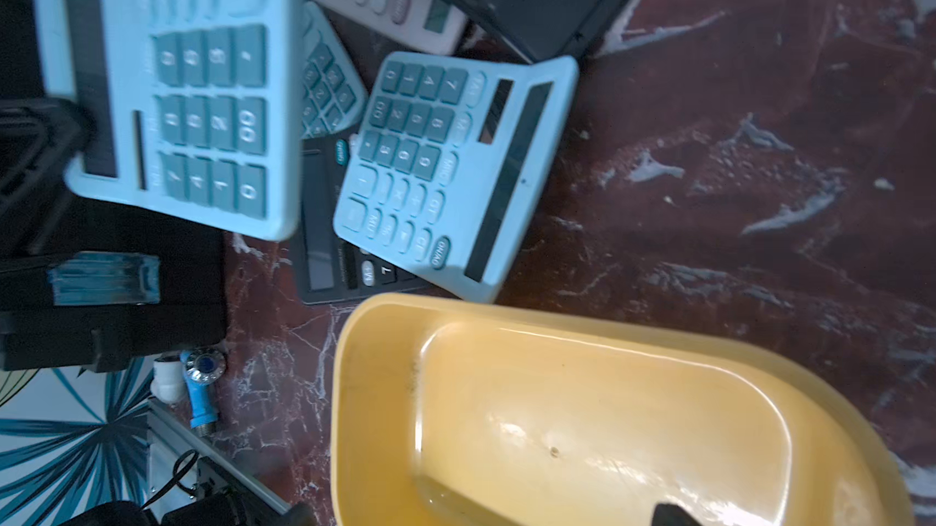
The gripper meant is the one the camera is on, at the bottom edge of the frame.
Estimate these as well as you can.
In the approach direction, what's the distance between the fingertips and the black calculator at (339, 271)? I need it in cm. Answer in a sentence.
To be level with the black calculator at (339, 271), the gripper must still advance 20.0 centimeters.

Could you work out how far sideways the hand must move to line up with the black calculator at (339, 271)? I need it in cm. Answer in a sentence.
The arm's lateral step to align the jaws with the black calculator at (339, 271) is 11.0 centimeters to the left.

